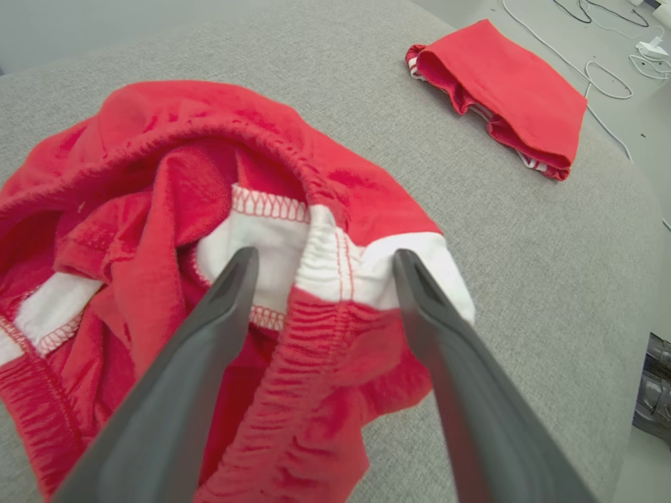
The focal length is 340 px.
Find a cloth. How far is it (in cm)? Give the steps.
Location: (497, 79)
Edges: (440, 39), (577, 146)
Apparent size = sqrt((577 - 440)^2 + (146 - 39)^2) = 174 px
Actual size ≈ 15.9 cm
Distance = focal length * actual size / apparent size = 340 * 15.9 / 174 = 31.1 cm
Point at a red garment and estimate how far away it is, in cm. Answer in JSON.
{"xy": [195, 175], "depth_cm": 10.8}
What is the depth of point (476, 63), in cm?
32.6
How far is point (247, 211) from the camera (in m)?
0.106
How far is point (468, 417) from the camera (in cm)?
6.0
